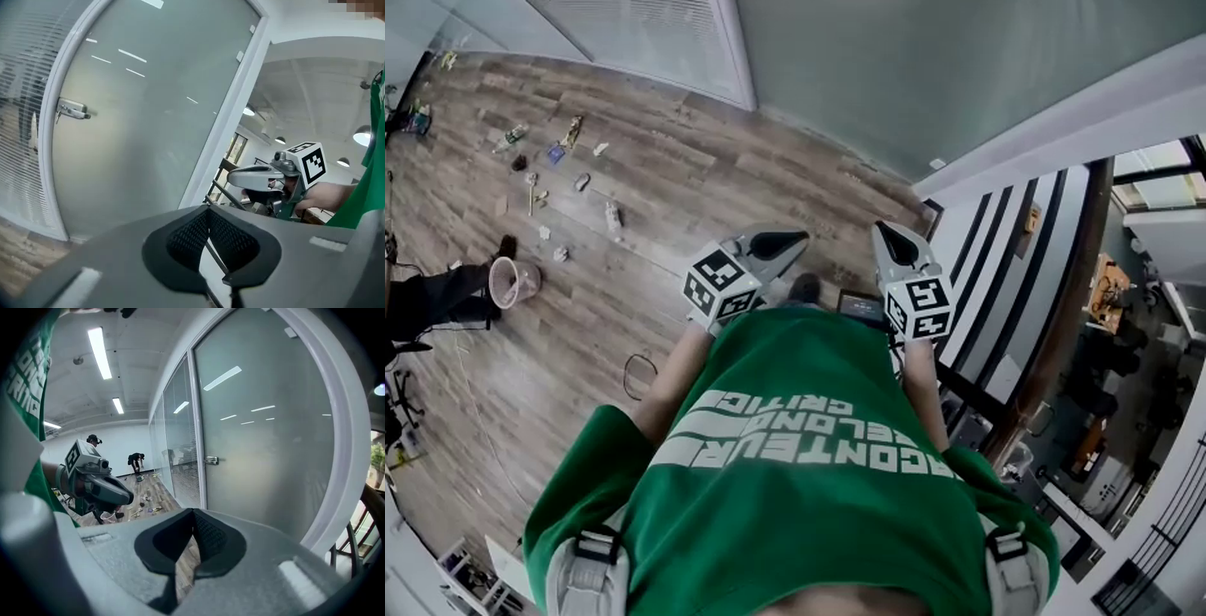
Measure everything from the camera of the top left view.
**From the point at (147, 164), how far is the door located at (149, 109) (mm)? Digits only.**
313

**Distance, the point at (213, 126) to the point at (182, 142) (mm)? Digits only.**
229

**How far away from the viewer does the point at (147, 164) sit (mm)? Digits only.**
678

